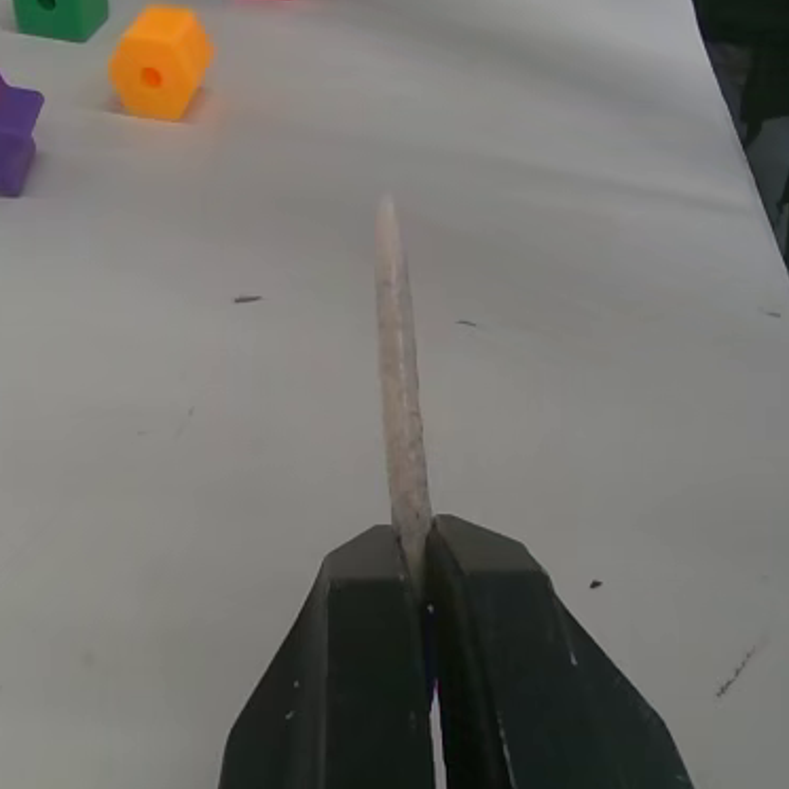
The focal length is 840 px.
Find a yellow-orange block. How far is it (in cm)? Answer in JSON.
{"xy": [163, 51], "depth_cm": 27.7}
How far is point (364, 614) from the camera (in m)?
0.073
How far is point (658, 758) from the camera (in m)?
0.064
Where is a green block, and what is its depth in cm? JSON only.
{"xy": [60, 3], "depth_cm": 32.4}
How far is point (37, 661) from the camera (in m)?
0.157
